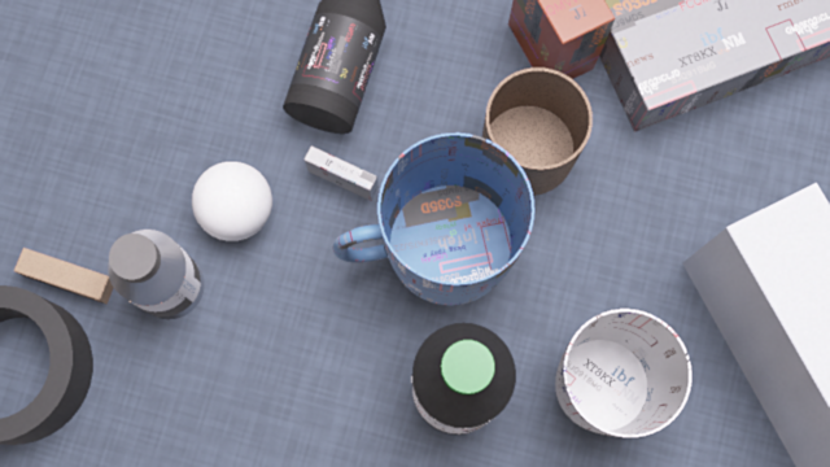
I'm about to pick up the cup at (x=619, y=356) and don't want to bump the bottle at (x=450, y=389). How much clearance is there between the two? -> approximately 3.1 centimetres
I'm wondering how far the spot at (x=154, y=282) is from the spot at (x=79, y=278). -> approximately 9.9 centimetres
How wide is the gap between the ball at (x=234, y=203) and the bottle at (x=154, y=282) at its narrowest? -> approximately 2.1 centimetres
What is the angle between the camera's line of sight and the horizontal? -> approximately 77°
